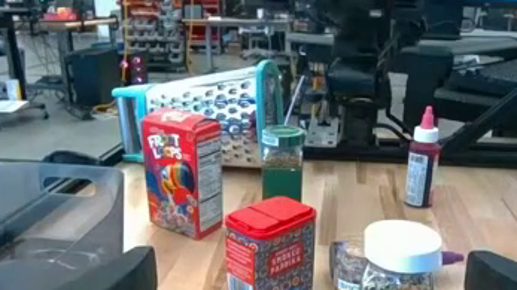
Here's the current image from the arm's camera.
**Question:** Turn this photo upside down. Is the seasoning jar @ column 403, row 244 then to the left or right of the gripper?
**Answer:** Left.

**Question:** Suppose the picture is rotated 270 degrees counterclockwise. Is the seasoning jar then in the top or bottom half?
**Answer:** Bottom.

